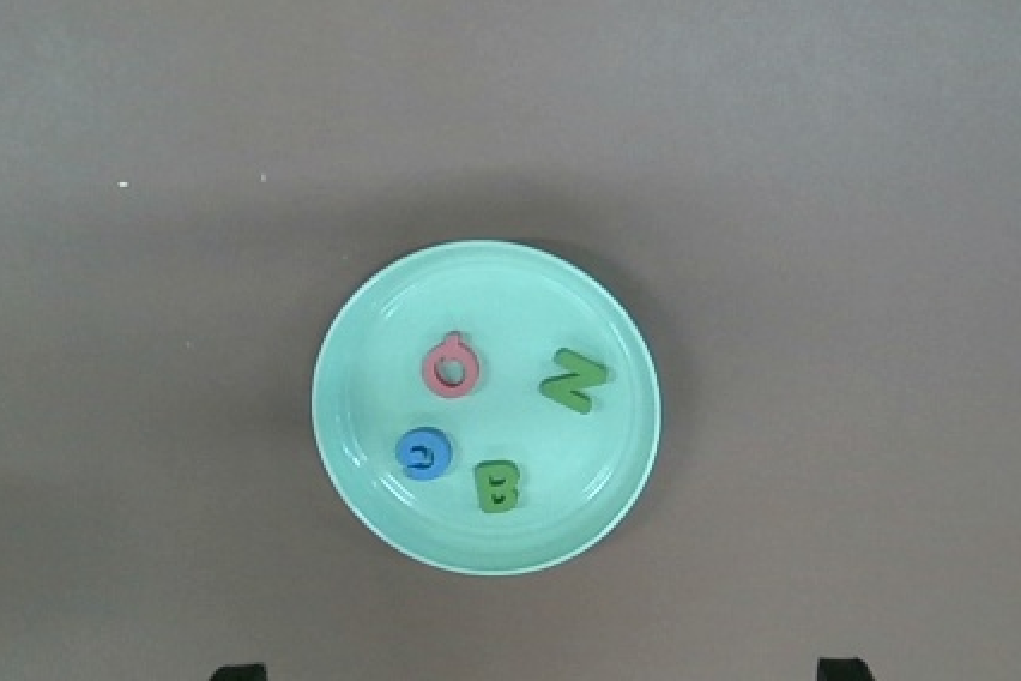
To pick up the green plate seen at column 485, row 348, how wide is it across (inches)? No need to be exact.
8 in.
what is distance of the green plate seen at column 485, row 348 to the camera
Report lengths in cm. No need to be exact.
54 cm.
